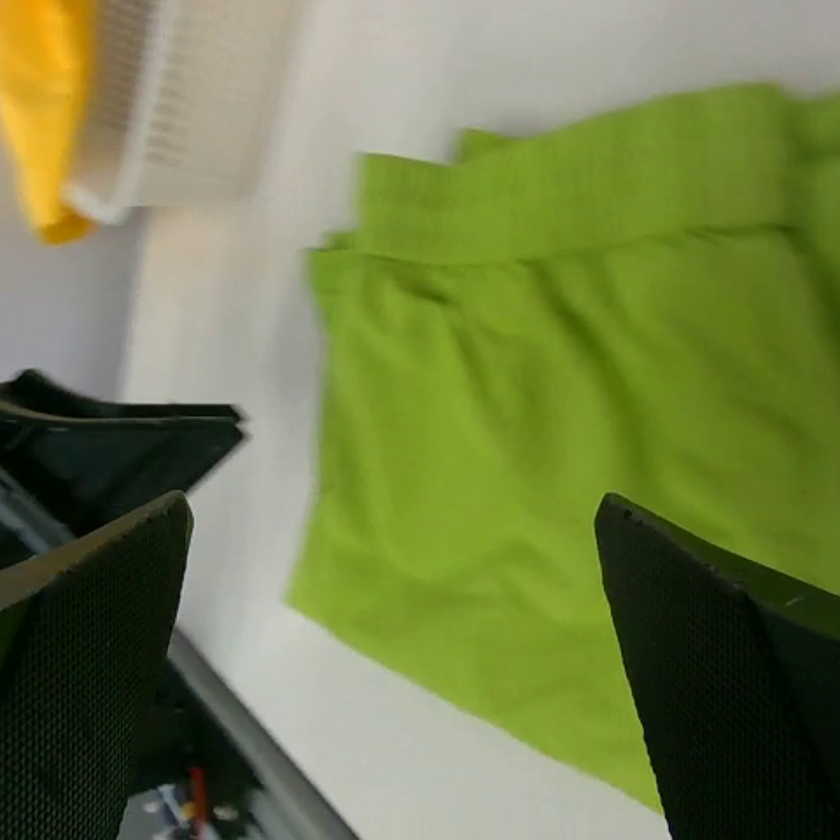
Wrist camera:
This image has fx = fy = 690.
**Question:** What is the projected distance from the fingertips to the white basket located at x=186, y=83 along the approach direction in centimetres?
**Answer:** about 35.9 cm

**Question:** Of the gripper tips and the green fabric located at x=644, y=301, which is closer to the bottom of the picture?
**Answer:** the gripper tips

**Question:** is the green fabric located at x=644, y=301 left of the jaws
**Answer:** no

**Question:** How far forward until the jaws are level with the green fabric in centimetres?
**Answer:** about 12.4 cm

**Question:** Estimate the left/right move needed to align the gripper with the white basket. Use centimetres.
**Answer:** left: 13.6 cm

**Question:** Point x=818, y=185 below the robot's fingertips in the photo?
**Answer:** no

